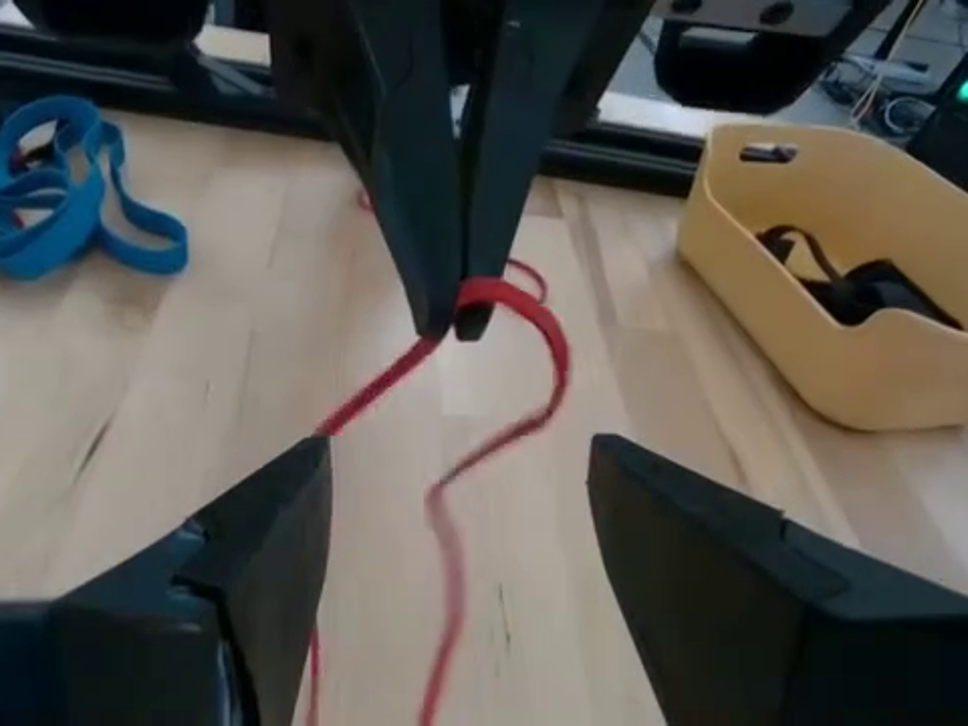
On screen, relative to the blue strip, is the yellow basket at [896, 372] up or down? down
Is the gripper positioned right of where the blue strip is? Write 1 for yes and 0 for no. 1
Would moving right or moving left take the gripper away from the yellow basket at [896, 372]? left
